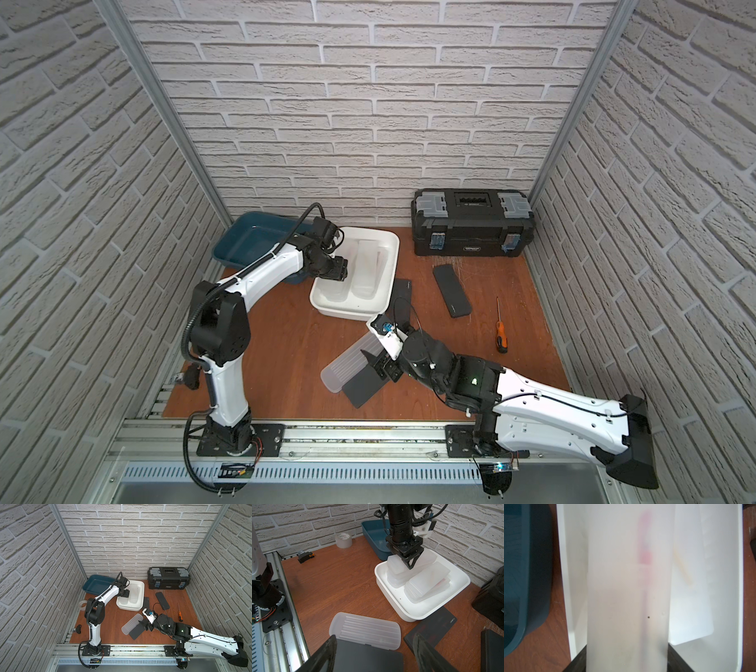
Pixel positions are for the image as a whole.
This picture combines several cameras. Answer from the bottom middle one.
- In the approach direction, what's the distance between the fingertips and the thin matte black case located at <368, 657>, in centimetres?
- About 7.9 cm.
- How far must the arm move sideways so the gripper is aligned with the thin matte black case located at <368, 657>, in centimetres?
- Approximately 2.1 cm left.
